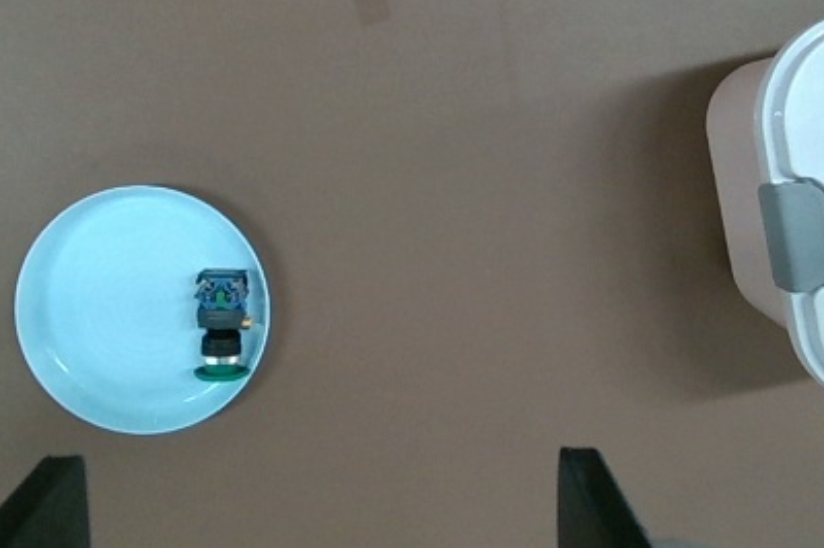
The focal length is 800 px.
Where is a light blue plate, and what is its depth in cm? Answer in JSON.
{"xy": [108, 279], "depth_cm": 59.7}
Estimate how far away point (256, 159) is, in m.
0.598
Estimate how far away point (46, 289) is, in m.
0.594
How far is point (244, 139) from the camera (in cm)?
59.7
